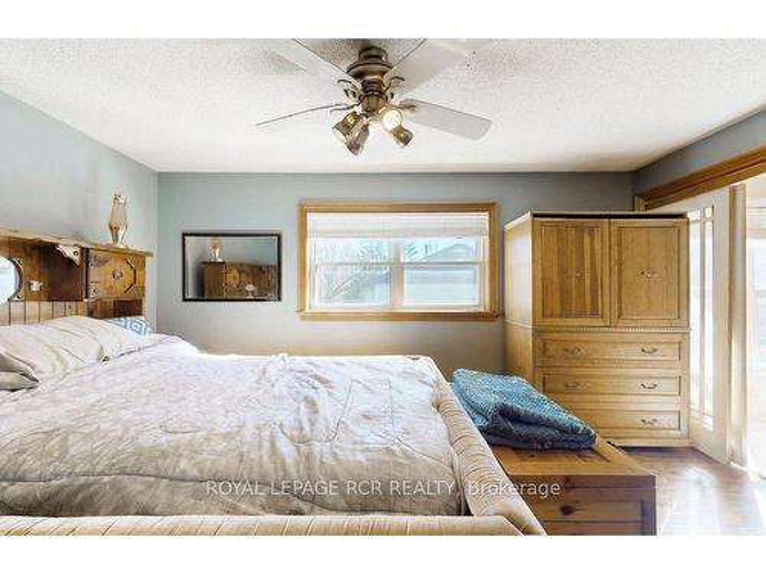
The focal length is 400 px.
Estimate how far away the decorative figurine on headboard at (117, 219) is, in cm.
280.1
